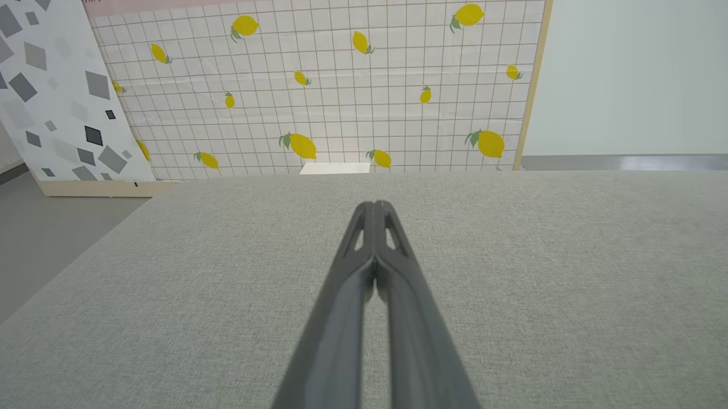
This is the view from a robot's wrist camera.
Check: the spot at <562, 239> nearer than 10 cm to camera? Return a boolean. false
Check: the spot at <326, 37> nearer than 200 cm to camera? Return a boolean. true
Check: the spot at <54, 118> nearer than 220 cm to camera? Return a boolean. true
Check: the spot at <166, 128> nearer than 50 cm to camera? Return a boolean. false
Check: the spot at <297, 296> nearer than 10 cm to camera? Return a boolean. false
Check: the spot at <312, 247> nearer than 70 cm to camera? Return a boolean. true
